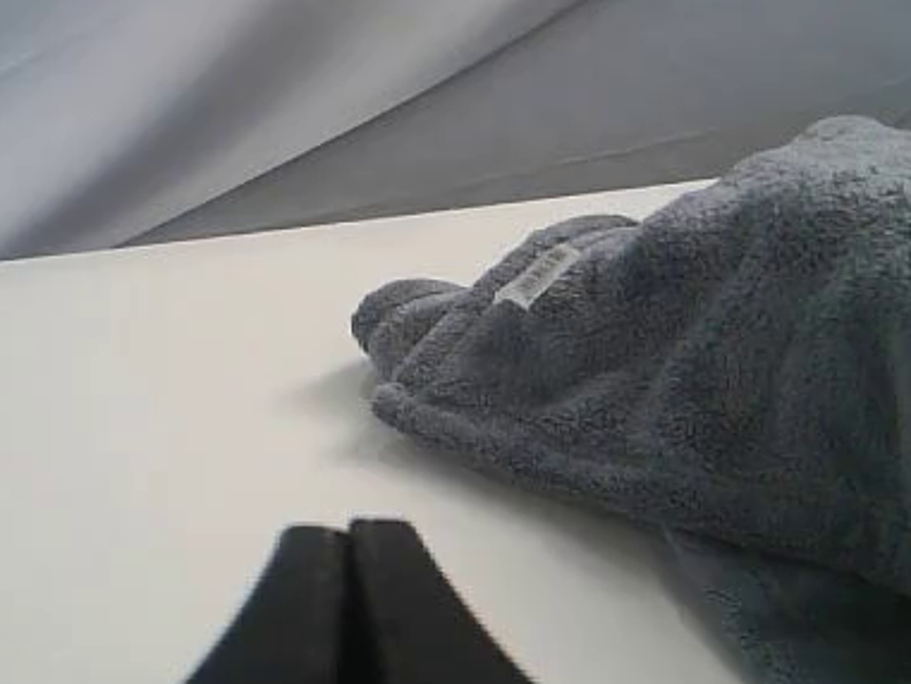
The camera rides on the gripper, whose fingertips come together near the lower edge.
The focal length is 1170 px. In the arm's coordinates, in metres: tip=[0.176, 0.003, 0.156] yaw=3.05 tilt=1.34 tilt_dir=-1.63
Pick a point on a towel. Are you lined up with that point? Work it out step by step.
Towel: pixel (821, 371)
Going straight down, the gripper lands: below the image
Gap right in the image: about 0.120 m
Gap up in the image: about 0.192 m
Image right, in the arm's axes = (cos(yaw), sin(yaw)) = (cos(3.05), sin(3.05)) = (-0.996, 0.091)
Image up, in the arm's axes = (-sin(yaw), cos(yaw)) = (-0.091, -0.996)
Move = gap right * image right + gap up * image up = 0.120 * (-0.996, 0.091) + 0.192 * (-0.091, -0.996) = (-0.137, -0.180) m
New position = tip + move = (0.176, 0.003) + (-0.137, -0.180) = (0.039, -0.177) m
Distance to move = sqrt((-0.137)^2 + (-0.180)^2) = 0.226 m
Lined up (within 0.02 m)? 0.226 >= 0.02, so no
